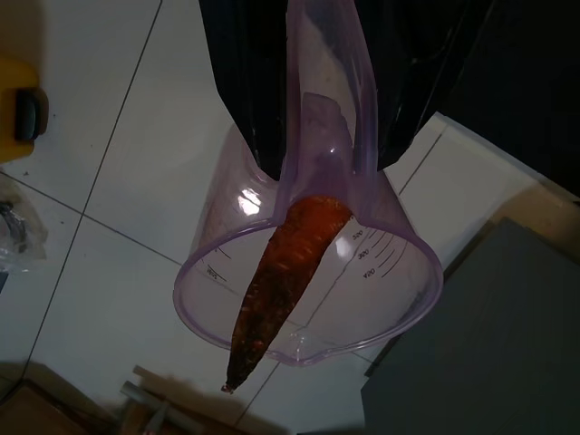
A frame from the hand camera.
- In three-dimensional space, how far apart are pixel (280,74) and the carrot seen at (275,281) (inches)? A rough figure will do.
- Estimated: 2 in.
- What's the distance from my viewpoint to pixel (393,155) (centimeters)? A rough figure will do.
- Somewhere near 9 cm.
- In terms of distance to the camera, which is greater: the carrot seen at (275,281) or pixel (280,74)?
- The carrot seen at (275,281) is deeper.
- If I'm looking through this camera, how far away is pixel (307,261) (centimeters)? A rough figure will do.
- The camera is 10 cm from pixel (307,261).
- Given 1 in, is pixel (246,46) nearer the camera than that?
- No
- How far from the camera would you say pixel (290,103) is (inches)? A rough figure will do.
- 3 in.
